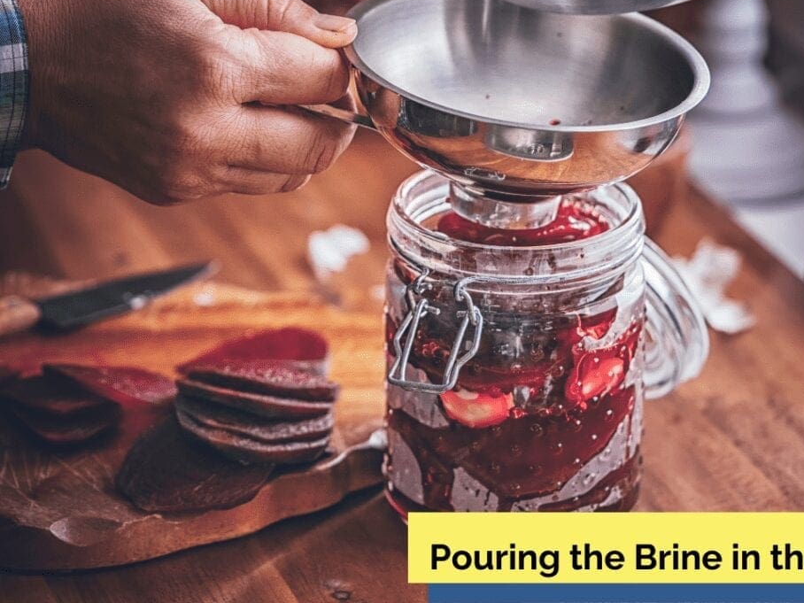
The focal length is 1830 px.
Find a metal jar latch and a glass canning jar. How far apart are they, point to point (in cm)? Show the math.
Metal jar latch: at (413, 328), depth ≈ 66.9 cm
Glass canning jar: at (526, 359), depth ≈ 67.7 cm
Gap in the image plane ≈ 4.3 cm
Depth gap = 67.7 − 66.9 = 0.8 cm
Total distance = √(gap in the image plane² + depth gap²) = √(4.3² + 0.8²) = 4.4 cm
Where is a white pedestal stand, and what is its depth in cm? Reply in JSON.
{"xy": [748, 109], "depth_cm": 114.0}
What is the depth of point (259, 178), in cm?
70.7
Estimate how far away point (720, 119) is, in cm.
113.6
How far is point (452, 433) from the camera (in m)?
0.685
